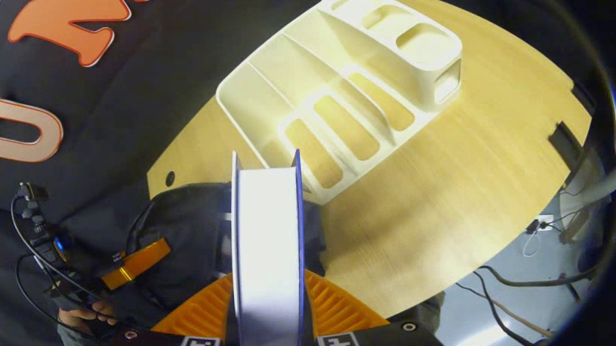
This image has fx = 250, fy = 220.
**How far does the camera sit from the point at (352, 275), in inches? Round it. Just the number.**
14

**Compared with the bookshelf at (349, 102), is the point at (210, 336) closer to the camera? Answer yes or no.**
yes

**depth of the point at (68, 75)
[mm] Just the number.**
305

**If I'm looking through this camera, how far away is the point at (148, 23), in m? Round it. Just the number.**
0.35

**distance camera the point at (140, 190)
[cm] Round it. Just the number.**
75

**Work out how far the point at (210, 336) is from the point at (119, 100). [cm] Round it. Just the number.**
69

